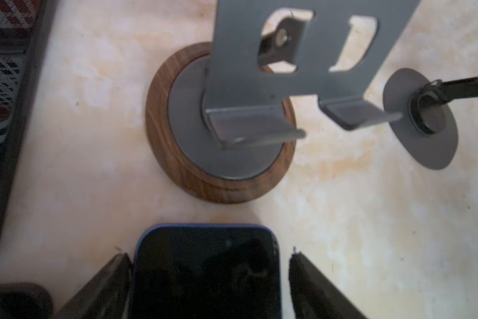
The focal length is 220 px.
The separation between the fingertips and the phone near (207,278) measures 10 millimeters.
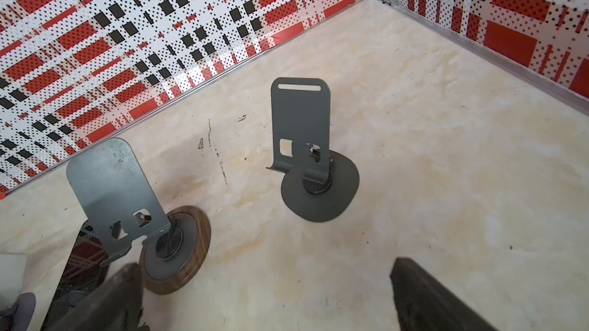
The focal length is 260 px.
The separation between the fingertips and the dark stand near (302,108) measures 151 millimeters.
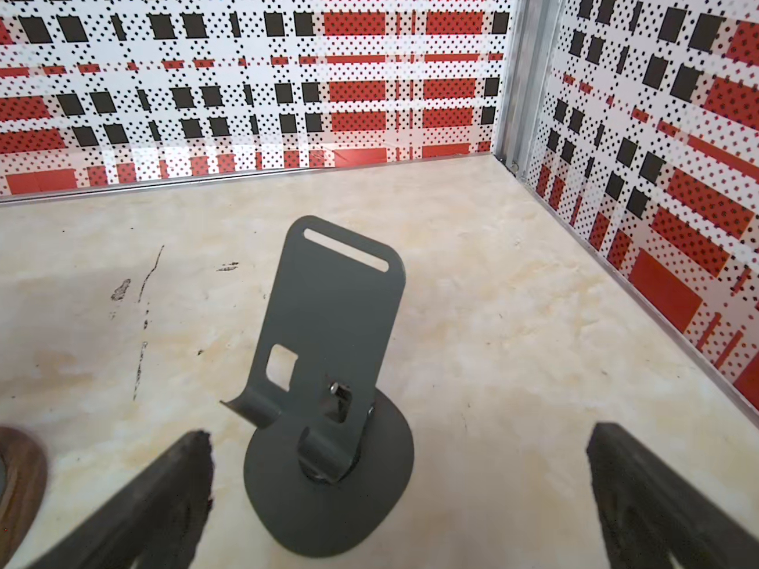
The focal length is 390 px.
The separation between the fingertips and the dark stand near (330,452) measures 69 millimeters.
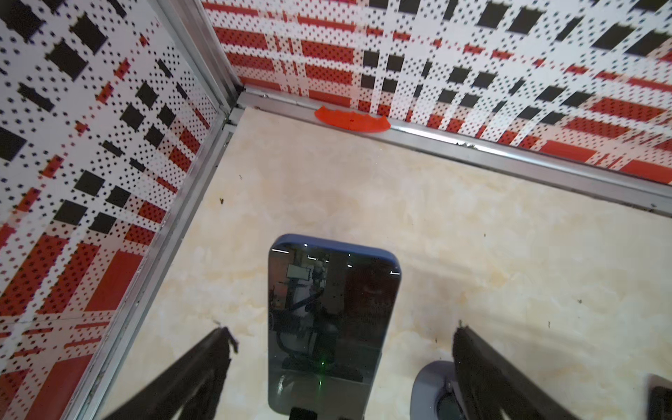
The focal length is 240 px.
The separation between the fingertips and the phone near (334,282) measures 36 millimeters.
